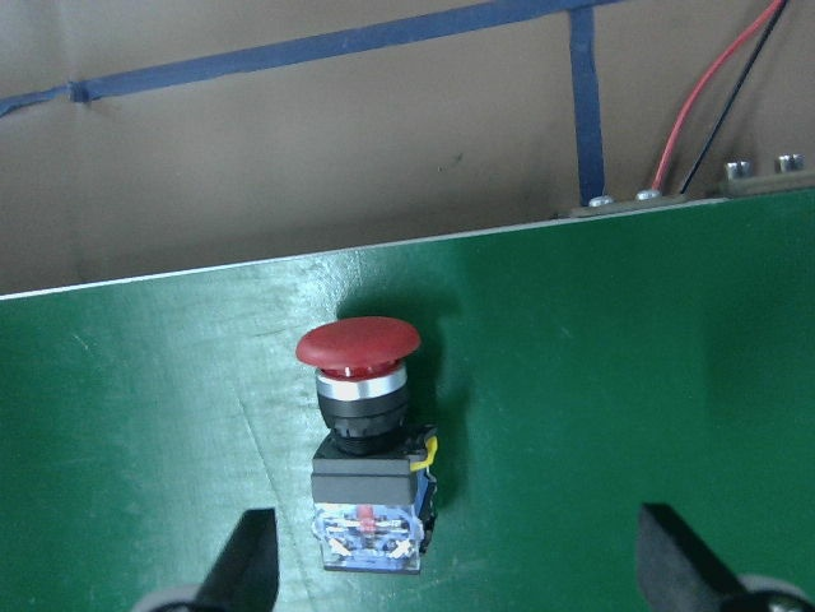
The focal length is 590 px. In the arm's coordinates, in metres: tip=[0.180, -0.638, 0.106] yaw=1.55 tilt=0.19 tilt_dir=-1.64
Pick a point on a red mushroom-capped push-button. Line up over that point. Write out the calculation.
Red mushroom-capped push-button: pixel (367, 435)
Going straight down, the gripper lands at: (470, 456)
Offset right in the picture ≈ -0.030 m
Offset up in the picture ≈ 0.014 m
Picture right, in the arm's axes = (cos(yaw), sin(yaw)) = (cos(1.55), sin(1.55)) = (0.021, 1.000)
Picture up, in the arm's axes = (-sin(yaw), cos(yaw)) = (-1.000, 0.021)
Move = offset right · picture right + offset up · picture up = -0.030 · (0.021, 1.000) + 0.014 · (-1.000, 0.021) = (-0.015, -0.030) m
Goal = tip + move = (0.180, -0.638) + (-0.015, -0.030) = (0.165, -0.668) m
Length of the move = √((-0.015)² + (-0.030)²) = 0.034 m
Lined up already (within 0.02 m)? 0.034 ≥ 0.02, so no
